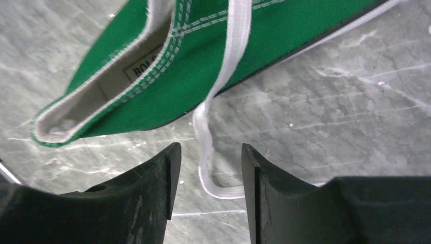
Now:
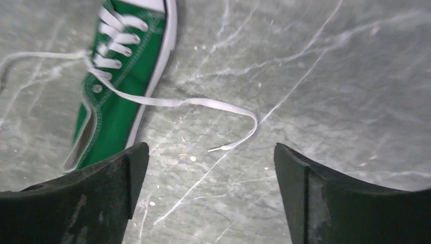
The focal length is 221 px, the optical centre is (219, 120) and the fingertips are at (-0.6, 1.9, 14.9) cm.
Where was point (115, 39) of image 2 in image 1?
out of view
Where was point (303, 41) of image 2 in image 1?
out of view
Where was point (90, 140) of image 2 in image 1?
[126, 89]
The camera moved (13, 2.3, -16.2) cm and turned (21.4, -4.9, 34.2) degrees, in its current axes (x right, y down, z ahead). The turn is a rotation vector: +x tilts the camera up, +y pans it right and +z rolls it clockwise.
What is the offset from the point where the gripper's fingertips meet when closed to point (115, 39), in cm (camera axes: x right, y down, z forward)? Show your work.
Same point in image 1: out of view, so can't triangulate
Depth ~ 23.8 cm
Right of the camera ~ -11.3 cm
Down from the camera ~ -8.9 cm
From the fingertips = (right, down, depth) - fingertips = (-11.3, -8.9, 23.8) - (-0.6, 1.9, 14.9) = (-10.7, -10.8, 8.9) cm
Between the fingers? no
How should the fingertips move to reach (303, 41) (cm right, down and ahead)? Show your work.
Same point in image 1: out of view, so can't triangulate
Depth ~ 26.2 cm
Right of the camera = (x - centre x) * depth / focal length = (303 - 219) * 26.2 / 221 = 10.0 cm
Down from the camera = (y - centre y) * depth / focal length = (41 - 120) * 26.2 / 221 = -9.4 cm
From the fingertips = (right, down, depth) - fingertips = (10.0, -9.4, 26.2) - (-0.6, 1.9, 14.9) = (10.6, -11.3, 11.3) cm
Between the fingers? no
